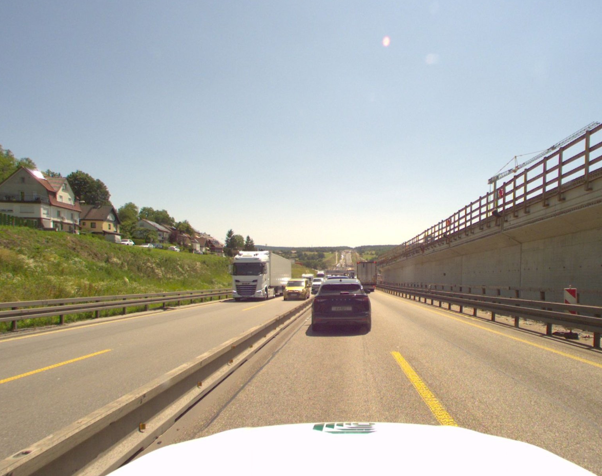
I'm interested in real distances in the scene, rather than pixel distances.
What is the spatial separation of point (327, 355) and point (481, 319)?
29.8 feet

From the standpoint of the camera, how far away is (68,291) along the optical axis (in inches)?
772

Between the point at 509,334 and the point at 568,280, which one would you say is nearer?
the point at 509,334

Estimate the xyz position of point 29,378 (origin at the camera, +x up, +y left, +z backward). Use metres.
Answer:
(-2.27, 4.32, -6.45)

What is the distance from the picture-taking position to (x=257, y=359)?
7.38 metres

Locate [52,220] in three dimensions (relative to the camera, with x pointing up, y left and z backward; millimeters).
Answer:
(2748, 44521, -75152)

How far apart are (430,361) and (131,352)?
20.9 ft

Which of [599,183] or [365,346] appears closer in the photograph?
[365,346]

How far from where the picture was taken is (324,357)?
24.1 ft

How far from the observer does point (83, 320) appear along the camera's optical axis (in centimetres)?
1561

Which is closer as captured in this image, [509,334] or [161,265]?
[509,334]

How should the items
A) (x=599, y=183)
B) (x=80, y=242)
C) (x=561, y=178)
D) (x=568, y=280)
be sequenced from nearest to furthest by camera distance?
1. (x=599, y=183)
2. (x=561, y=178)
3. (x=568, y=280)
4. (x=80, y=242)

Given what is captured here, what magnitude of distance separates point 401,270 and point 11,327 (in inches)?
2140

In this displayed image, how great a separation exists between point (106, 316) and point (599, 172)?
1966cm

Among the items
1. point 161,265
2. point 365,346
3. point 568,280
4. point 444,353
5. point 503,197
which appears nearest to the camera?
point 444,353

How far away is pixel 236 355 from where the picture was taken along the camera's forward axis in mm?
7028

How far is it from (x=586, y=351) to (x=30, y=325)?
1607 centimetres

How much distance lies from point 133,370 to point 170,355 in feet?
4.20

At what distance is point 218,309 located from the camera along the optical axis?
69.1 ft

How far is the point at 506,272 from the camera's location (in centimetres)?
2049

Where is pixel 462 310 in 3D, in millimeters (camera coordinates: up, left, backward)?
(-3536, -8030, -17804)

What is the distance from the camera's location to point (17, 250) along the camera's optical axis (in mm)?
25049

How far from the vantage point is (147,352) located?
27.8ft
